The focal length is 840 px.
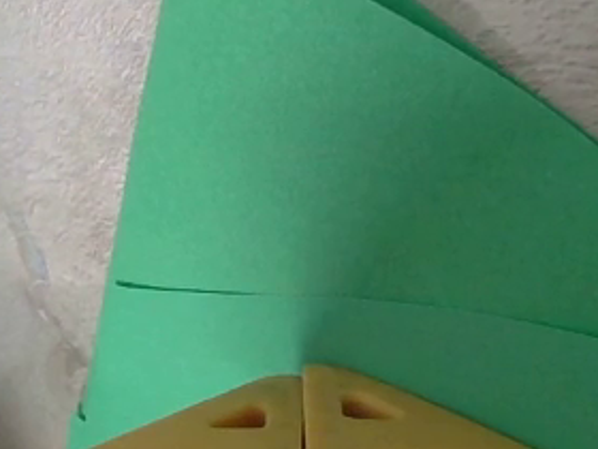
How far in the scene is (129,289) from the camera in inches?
4.46

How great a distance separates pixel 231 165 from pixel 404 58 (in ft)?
0.089

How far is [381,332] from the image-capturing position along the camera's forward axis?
8.4 cm

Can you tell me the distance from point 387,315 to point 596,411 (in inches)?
0.84

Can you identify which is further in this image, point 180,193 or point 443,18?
point 180,193

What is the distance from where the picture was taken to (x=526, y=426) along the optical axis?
0.075 m

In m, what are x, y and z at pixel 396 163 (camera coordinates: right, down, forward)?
(0.009, -0.005, 0.074)

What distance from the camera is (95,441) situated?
0.138m

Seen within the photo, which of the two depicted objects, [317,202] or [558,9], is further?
[317,202]

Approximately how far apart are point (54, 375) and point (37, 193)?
1.55 inches

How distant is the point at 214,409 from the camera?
0.275 ft

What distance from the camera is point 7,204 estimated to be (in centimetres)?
14.1

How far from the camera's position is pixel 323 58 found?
0.244 feet

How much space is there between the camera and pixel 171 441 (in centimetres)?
7.8

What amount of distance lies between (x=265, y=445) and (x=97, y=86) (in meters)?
0.052

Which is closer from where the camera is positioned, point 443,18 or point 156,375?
point 443,18

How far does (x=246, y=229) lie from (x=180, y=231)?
1.2 centimetres

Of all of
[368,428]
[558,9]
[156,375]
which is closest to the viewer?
[558,9]

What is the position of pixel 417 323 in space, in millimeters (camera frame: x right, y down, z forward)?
(11, 9, 80)

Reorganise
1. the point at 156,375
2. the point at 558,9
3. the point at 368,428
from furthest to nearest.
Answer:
the point at 156,375 → the point at 368,428 → the point at 558,9

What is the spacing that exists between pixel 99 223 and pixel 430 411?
0.057 m

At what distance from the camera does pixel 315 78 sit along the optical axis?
0.076m

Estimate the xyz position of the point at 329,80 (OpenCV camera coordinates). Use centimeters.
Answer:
(0.3, -1.3, 7.5)
